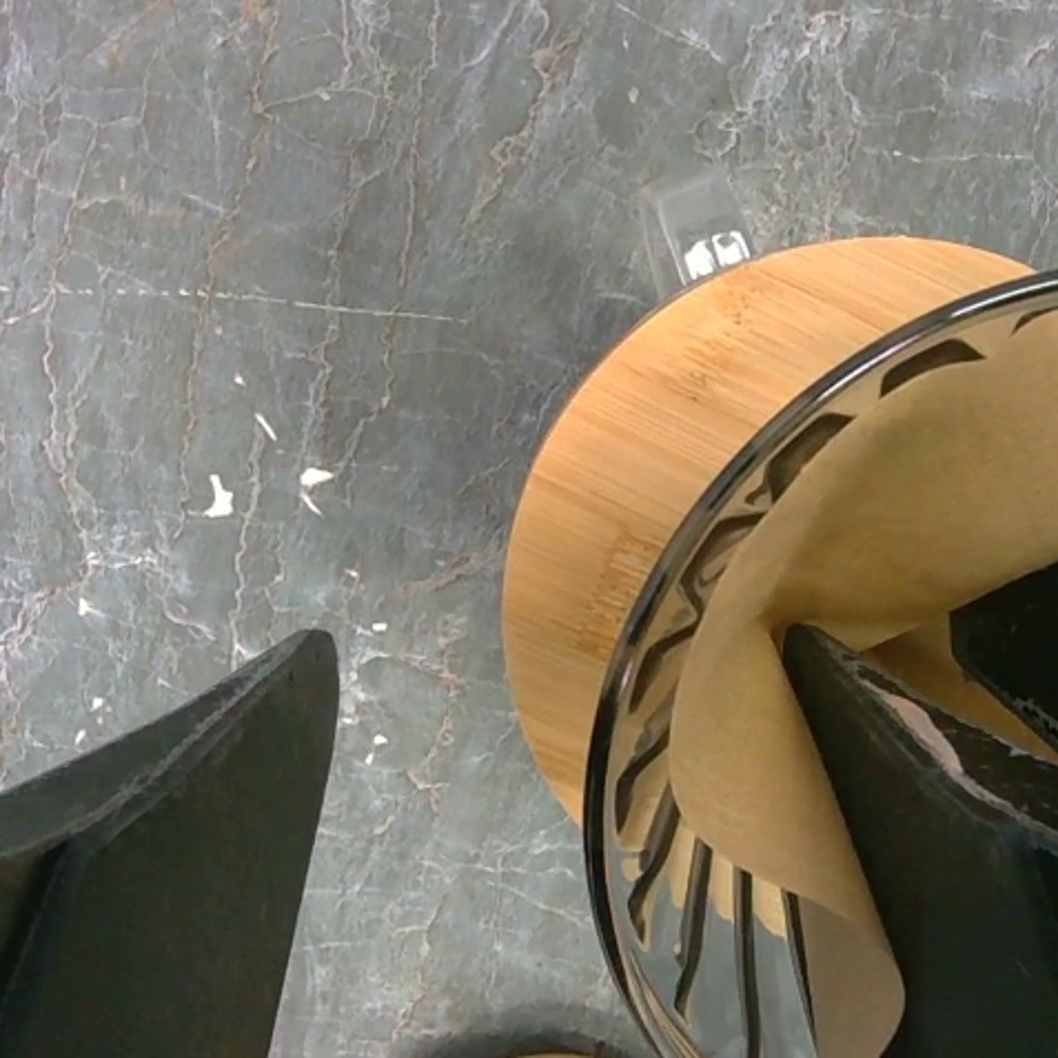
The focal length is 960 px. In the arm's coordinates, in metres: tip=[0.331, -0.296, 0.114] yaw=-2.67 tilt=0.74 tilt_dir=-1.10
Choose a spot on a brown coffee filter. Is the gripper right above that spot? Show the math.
Brown coffee filter: at (1032, 446)
Spot straight below the gripper: (555, 638)
Error right in the picture ≈ 0.055 m
Error up in the picture ≈ 0.034 m
Picture right, in the arm's axes = (cos(yaw), sin(yaw)) = (cos(-2.67), sin(-2.67)) = (-0.891, -0.454)
Picture up, in the arm's axes = (-sin(yaw), cos(yaw)) = (0.454, -0.891)
Move = error right · picture right + error up · picture up = 0.055 · (-0.891, -0.454) + 0.034 · (0.454, -0.891) = (-0.034, -0.055) m
Goal = tip + move = (0.331, -0.296) + (-0.034, -0.055) = (0.297, -0.351) m
Length of the move = √((-0.034)² + (-0.055)²) = 0.065 m
Lined up (within 0.02 m)? 0.065 ≥ 0.02, so no
